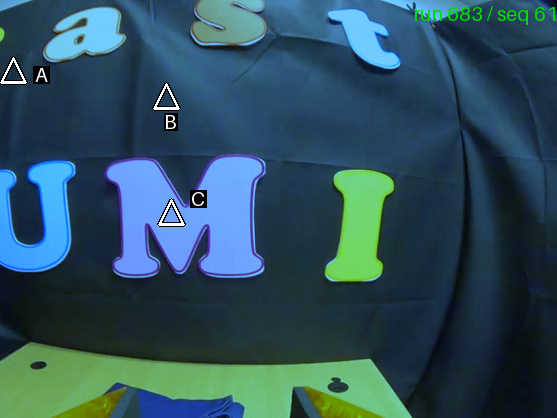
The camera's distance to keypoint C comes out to 26 in.
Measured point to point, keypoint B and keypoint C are 13 in apart.
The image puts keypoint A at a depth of 22 in.
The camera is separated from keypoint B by 26 in.
